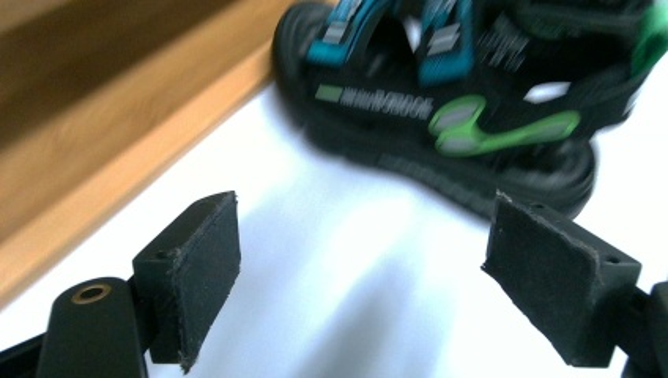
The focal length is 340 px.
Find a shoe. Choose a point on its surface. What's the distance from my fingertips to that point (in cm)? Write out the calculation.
Where the fingertips would meet: pixel (365, 208), depth ~ 11.2 cm
Shoe: pixel (460, 128), depth ~ 14.8 cm
Forward = object depth - fingertip depth = 14.8 - 11.2 = 3.6 cm
Right of the fingertips ~ 4.5 cm
Down from the fingertips ~ -3.3 cm
Total distance = sqrt(forward**2 + right**2 + down**2) = sqrt(3.6**2 + 4.5**2 + (-3.3)**2) = 6.6 cm
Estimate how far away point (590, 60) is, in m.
0.149
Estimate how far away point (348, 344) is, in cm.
14.8
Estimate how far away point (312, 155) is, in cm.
19.4
